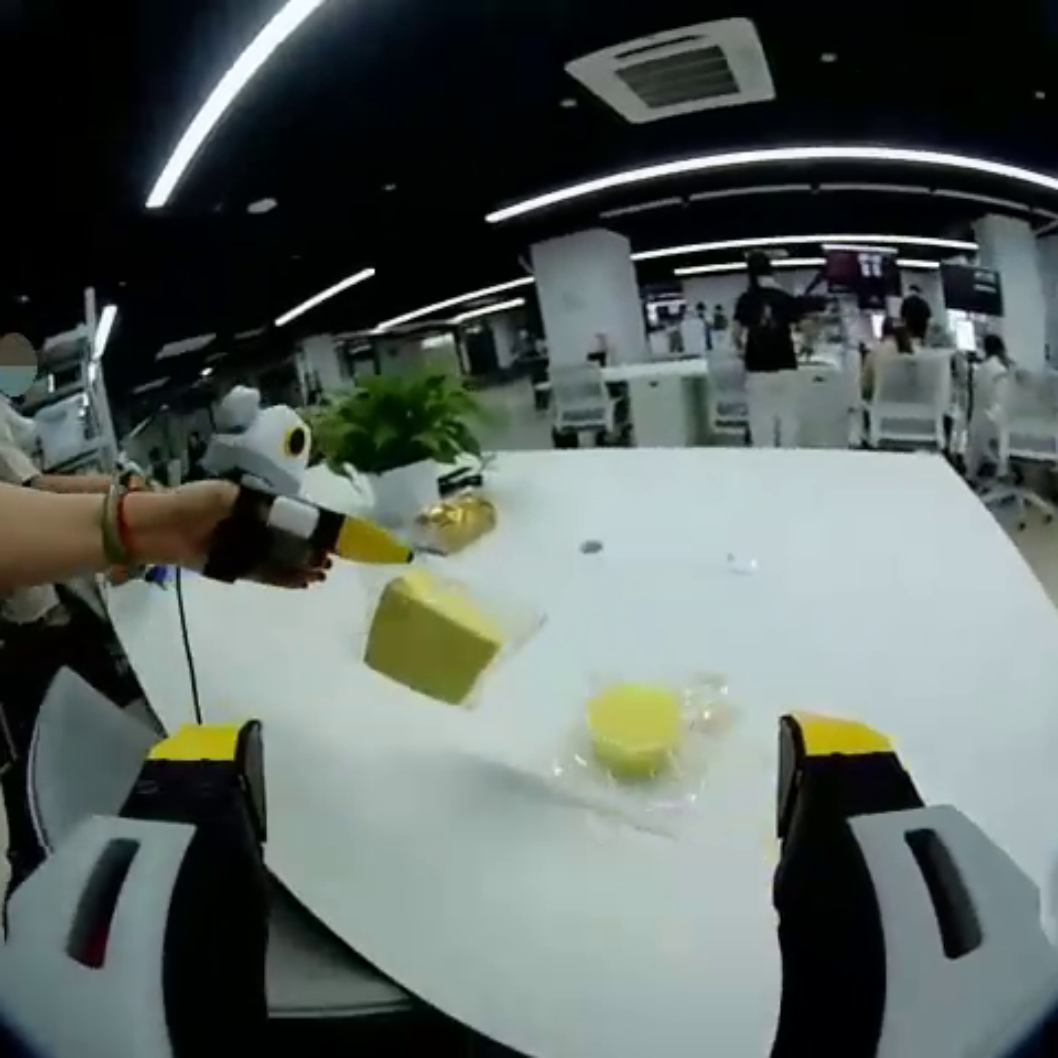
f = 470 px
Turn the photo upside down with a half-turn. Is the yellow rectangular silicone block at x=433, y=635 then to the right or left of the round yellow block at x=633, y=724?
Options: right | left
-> right
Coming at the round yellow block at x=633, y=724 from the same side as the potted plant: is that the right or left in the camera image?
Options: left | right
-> left
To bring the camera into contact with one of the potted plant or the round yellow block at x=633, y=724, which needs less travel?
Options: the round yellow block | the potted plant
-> the round yellow block
